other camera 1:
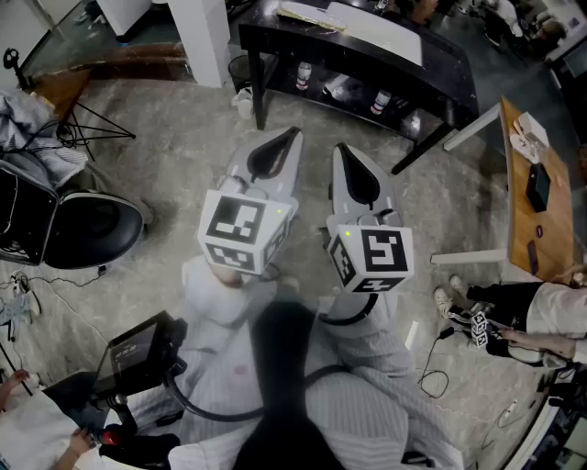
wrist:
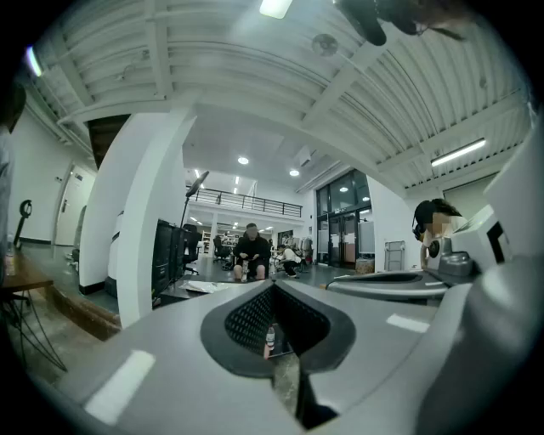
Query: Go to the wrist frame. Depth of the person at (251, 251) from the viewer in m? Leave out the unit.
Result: 2.0
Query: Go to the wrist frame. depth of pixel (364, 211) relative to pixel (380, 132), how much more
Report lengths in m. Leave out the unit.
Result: 3.1
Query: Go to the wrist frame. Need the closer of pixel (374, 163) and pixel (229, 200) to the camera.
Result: pixel (374, 163)
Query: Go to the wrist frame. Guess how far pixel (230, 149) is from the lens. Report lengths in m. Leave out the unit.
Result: 5.5
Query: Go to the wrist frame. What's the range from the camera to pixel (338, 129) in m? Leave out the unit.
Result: 1.6
